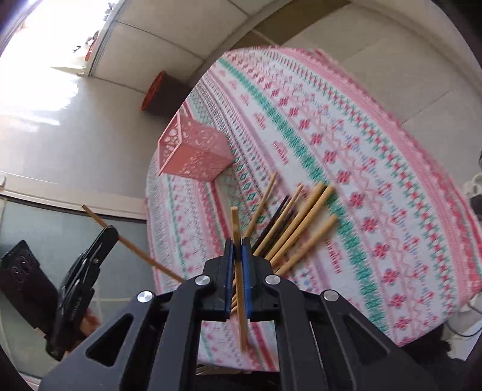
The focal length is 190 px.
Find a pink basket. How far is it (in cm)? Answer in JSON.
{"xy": [193, 149], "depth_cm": 25.1}
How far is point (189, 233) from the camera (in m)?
0.366
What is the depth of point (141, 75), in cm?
86.4
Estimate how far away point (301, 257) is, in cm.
19.9
